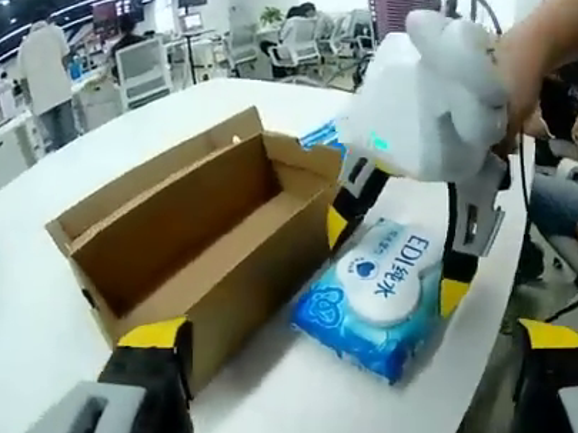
what is distance of the cardboard shoe box at [193, 232] to the camera
1. 711 mm
2. 352 mm
2
Which has the larger depth value, pixel [203, 67] or pixel [475, 133]?
1. pixel [203, 67]
2. pixel [475, 133]
1
Which of pixel [251, 363] and pixel [122, 299] is at the greater distance from the camera?
1. pixel [251, 363]
2. pixel [122, 299]
2
Is the gap between the camera and pixel [151, 357] smaller than 200 mm?
1. No
2. Yes
2
Along the viewing direction, how far away is pixel [173, 153]?
1. 121 mm
2. 235 mm
3. 62 mm
4. 458 mm
4
Find the depth of pixel [267, 375].
1. 112 mm
2. 55 mm
3. 231 mm
4. 475 mm
3
Please give distance of pixel [267, 375] from the cardboard shoe box at [193, 232].
1. 111 mm
2. 190 mm
3. 325 mm
4. 556 mm
2
